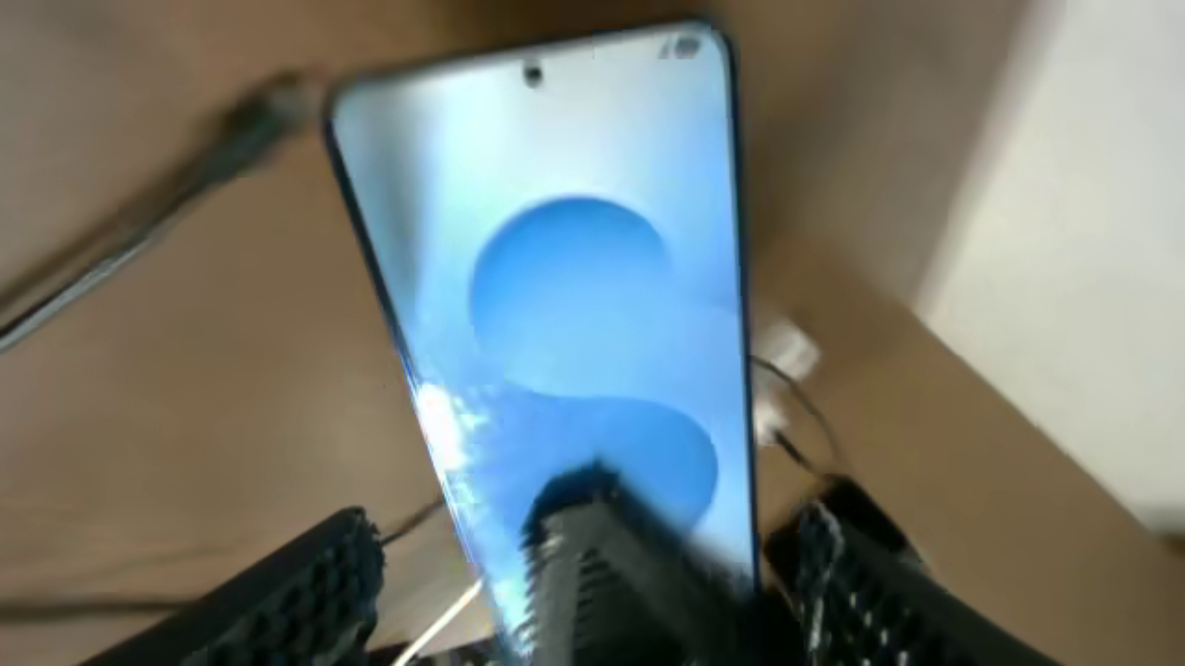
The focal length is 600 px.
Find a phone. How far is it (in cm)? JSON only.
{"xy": [537, 158], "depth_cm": 10.2}
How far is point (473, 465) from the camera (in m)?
0.127
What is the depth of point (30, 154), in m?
0.130
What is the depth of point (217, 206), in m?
0.162
